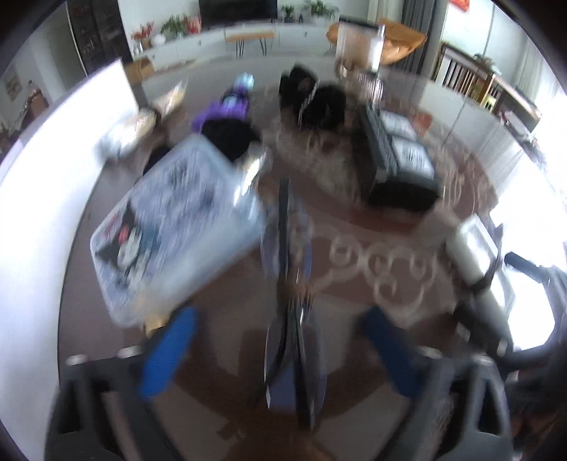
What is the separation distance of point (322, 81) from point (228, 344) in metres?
0.355

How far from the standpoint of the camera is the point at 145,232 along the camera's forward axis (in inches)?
3.32

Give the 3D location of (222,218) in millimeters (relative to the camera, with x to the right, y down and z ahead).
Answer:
(-21, -11, 81)

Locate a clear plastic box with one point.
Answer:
(177, 234)

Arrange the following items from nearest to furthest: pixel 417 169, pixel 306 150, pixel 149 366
pixel 149 366 → pixel 417 169 → pixel 306 150

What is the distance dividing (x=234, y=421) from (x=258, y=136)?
18.3 cm

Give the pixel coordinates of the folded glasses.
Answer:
(291,319)

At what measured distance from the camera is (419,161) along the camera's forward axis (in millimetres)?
126

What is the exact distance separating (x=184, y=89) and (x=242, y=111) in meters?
0.122

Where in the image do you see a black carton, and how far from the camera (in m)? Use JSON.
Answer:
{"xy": [397, 167], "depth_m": 0.121}

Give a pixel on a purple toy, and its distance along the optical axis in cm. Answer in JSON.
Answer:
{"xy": [227, 106], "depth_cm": 18.1}

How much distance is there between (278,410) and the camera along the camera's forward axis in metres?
0.092

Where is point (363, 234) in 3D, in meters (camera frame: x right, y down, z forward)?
(0.057, -0.008, 0.138)

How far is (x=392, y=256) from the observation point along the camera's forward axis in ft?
0.427

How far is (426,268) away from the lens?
0.412ft

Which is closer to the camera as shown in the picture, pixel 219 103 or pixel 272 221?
pixel 272 221

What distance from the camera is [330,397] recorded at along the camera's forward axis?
0.094 metres

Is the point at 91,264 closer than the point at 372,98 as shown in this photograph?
Yes

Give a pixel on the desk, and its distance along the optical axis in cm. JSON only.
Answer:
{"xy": [220, 426], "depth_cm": 8.6}

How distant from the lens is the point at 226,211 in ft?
0.266

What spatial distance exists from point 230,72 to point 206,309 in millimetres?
384

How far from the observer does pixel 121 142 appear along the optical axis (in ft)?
0.539
